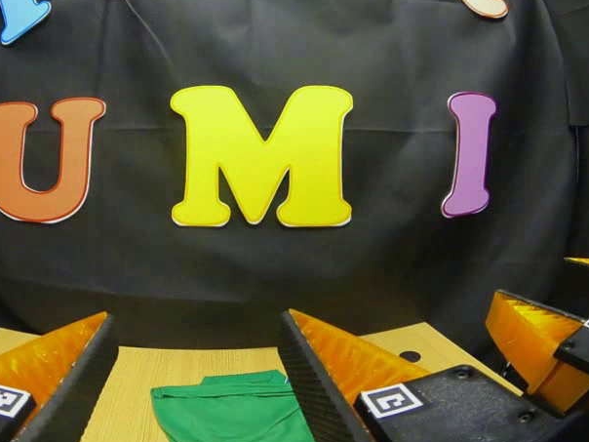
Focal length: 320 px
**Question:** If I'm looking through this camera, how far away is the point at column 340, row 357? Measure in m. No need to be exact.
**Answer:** 0.11 m from the camera.

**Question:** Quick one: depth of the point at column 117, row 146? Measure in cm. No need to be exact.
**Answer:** Its depth is about 40 cm.

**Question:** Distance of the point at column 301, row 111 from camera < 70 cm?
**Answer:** yes

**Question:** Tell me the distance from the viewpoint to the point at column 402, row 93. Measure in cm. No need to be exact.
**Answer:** I'd say 49 cm.

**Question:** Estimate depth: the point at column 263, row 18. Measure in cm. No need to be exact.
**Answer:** Its depth is about 40 cm.

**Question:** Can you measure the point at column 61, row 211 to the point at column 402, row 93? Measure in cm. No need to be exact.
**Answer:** Just about 62 cm.

